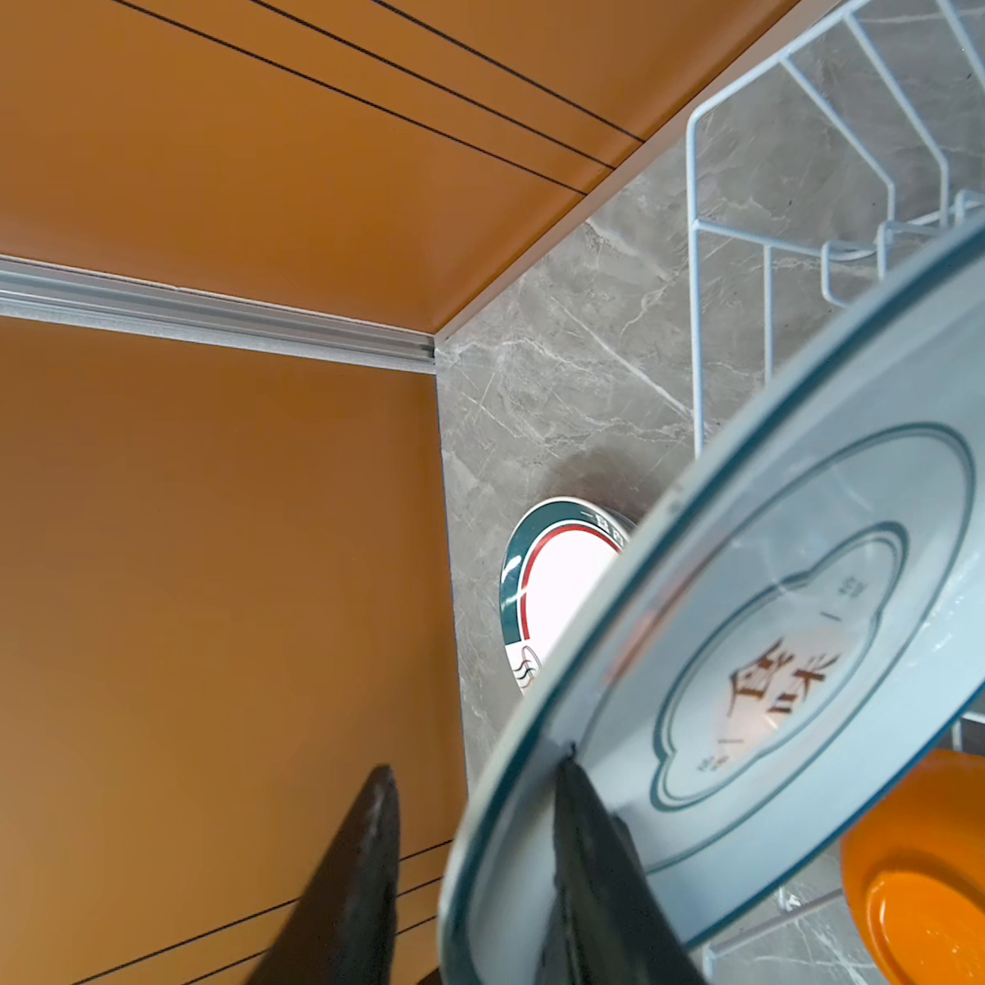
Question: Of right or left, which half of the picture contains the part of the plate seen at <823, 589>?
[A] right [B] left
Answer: A

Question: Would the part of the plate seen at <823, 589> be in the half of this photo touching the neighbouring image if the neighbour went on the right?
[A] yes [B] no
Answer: A

